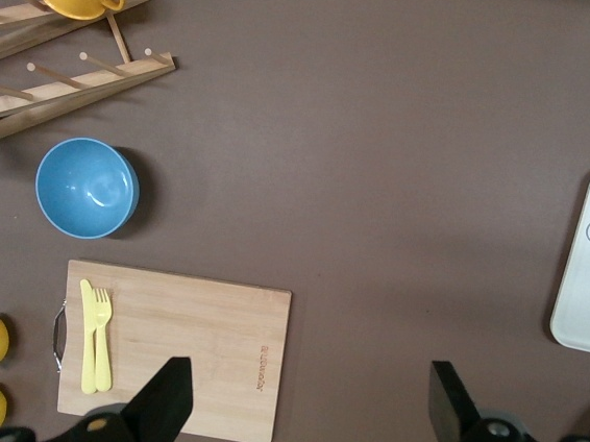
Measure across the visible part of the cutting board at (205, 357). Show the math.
Real size ≈ 32.1 cm
Opposite edges: (67, 337), (280, 368)
Size in pixels = √((280 − 67)² + (368 − 337)²) = 215 px
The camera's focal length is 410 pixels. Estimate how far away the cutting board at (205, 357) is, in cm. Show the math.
Depth = focal length × real size ÷ size in pixels = 410 × 32.1 ÷ 215 = 61.2 cm
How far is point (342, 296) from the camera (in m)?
0.591
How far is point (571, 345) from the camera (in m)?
0.582
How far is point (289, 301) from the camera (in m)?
0.579
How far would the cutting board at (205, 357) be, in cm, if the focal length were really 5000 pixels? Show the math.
Depth = focal length × real size ÷ size in pixels = 5000 × 32.1 ÷ 215 = 746.5 cm
